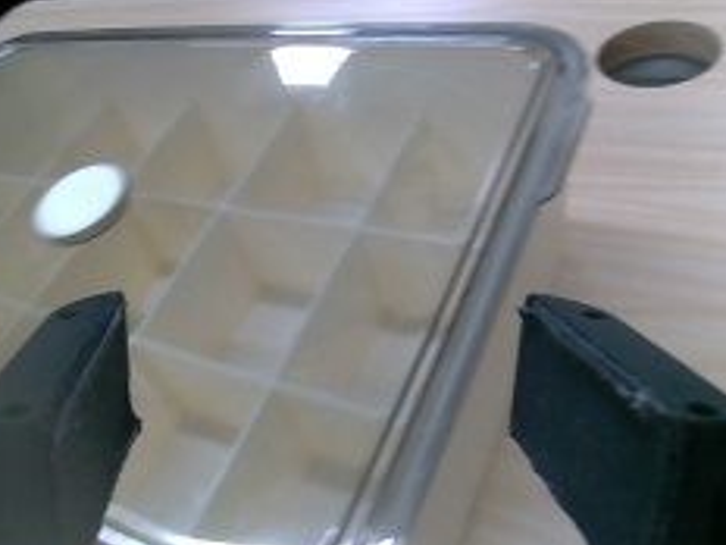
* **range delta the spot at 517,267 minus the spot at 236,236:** -2.8 inches
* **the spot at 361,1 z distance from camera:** 16.9 inches
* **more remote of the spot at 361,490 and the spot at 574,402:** the spot at 361,490
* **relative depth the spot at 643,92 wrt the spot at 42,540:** 9.8 inches
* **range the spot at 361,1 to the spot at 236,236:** 9.2 inches
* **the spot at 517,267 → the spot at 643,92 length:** 6.6 inches
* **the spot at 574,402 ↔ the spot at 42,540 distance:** 2.5 inches
